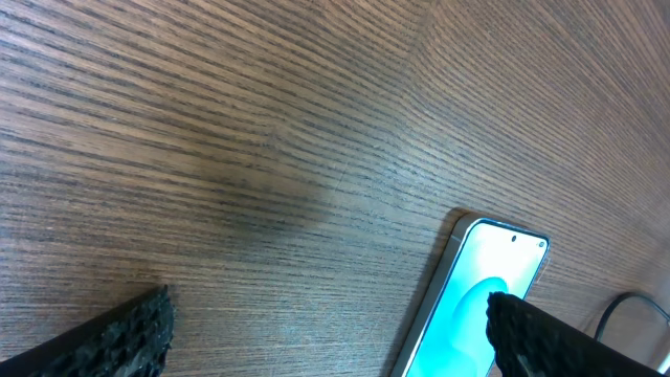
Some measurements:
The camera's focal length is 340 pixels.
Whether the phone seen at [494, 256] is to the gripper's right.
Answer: yes
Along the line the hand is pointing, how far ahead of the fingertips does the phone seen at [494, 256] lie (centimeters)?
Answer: roughly 5.7 cm
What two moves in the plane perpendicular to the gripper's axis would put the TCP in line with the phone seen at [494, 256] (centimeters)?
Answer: right 7.4 cm and down 2.4 cm
